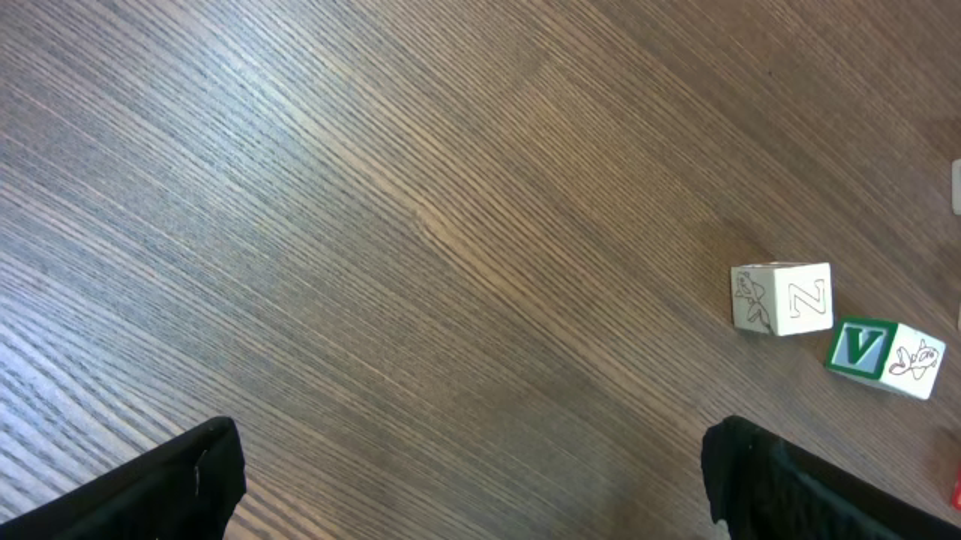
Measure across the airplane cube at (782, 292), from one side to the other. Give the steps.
Real size ≈ 3.2 cm
Edge pixels: (782, 263), (782, 335)
Size in pixels = 335 − 263 = 72 px
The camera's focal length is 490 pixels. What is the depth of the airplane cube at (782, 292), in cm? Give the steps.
Distance = focal length × real size / size in pixels = 490 × 3.2 / 72 = 21.8 cm
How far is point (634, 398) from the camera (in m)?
0.232
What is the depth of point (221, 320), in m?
0.196
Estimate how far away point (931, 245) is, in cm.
26.3
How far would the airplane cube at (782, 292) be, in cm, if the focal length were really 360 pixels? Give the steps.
Distance = focal length × real size / size in pixels = 360 × 3.2 / 72 = 16.0 cm
